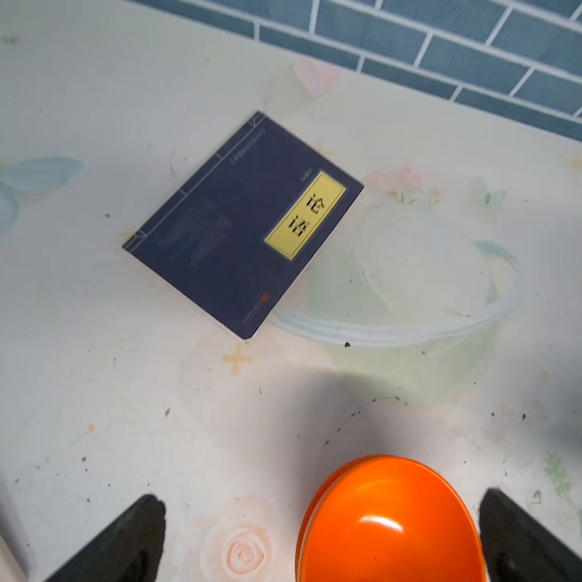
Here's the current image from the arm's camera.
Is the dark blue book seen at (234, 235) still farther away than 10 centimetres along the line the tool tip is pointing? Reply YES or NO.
YES

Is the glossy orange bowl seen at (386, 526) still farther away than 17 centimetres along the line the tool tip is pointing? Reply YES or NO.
NO

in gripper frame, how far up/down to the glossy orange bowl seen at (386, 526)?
Go 151 millimetres down.

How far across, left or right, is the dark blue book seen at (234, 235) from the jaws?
From here, 76 millimetres left.

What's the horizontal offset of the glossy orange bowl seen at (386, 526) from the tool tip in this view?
Best guess: 47 millimetres right.

